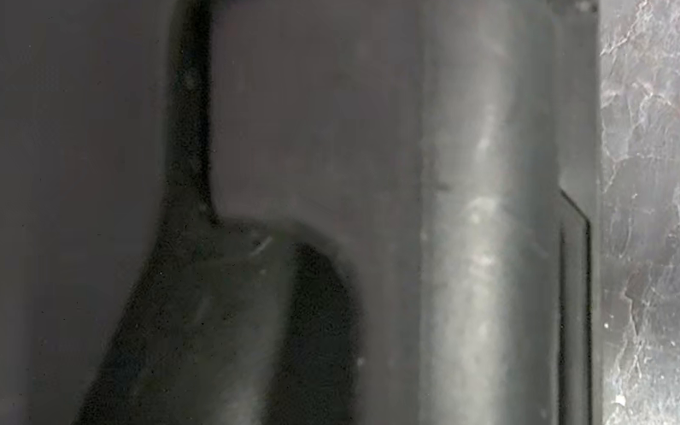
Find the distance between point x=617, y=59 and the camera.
~0.239 m
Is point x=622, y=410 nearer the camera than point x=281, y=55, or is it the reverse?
point x=281, y=55
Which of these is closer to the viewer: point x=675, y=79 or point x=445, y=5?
point x=445, y=5
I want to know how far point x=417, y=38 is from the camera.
~0.061 m
